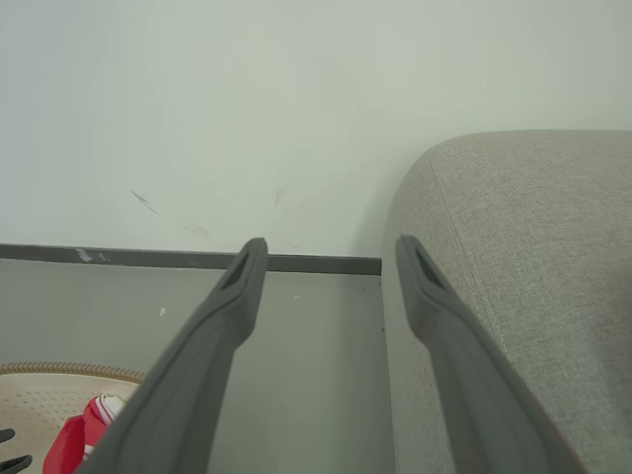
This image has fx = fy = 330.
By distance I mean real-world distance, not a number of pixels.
distance from the spot at pixel [259, 345] to the spot at pixel [224, 179]? Answer: 278 mm
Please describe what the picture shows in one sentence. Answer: Two dark gripper fingers extend over a grey floor, with a grey upholstered piece of furniture on the right, a pale container holding a red and white item at the lower left, and a white wall with a dark baseboard behind them.
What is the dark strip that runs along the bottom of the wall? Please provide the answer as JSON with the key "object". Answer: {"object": "baseboard"}
Estimate the real-world distance between the dark baseboard @ [89, 256] and the seat @ [551, 230]. Answer: 788 mm
Need to know the nearer one: the dark baseboard @ [89, 256] or the spot at pixel [245, 41]. Answer: the spot at pixel [245, 41]
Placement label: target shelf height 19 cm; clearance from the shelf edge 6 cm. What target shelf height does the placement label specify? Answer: 19 cm
Is the spot at pixel [342, 158] nearer to the camera than the seat @ [551, 230], or the other way round? Answer: the seat @ [551, 230]
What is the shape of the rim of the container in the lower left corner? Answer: Curved and rounded
